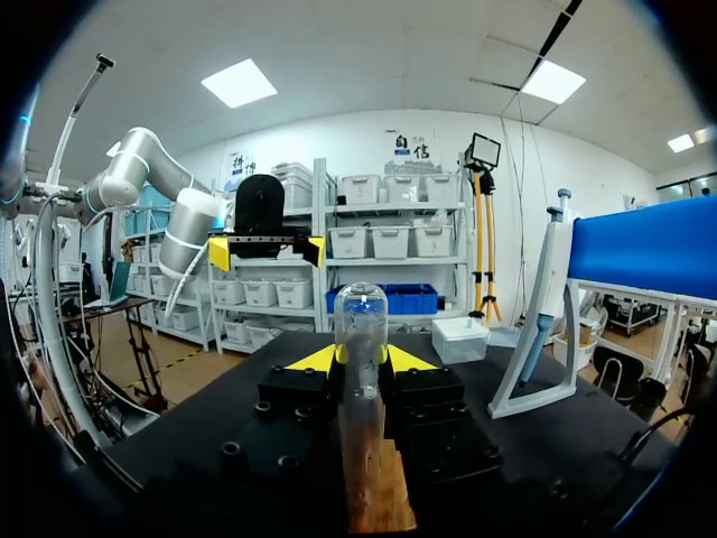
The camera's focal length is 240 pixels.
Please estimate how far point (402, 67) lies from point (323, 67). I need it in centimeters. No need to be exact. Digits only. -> 71
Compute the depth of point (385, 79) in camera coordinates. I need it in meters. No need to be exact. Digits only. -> 1.74
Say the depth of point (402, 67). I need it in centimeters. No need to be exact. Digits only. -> 156
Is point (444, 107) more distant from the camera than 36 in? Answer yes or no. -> Yes.
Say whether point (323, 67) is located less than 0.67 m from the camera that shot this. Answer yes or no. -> No.
